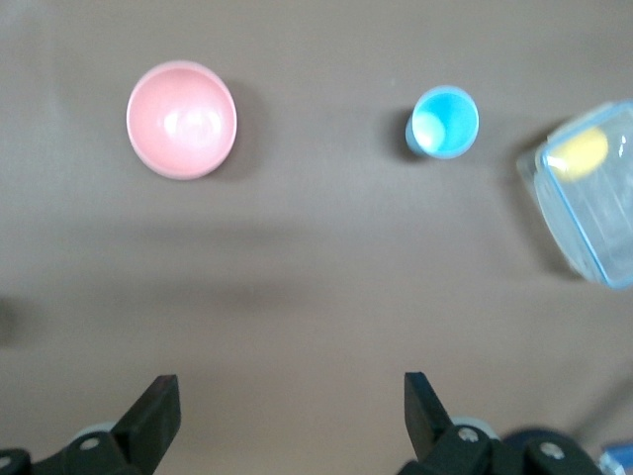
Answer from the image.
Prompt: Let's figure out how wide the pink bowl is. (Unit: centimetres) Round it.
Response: 13

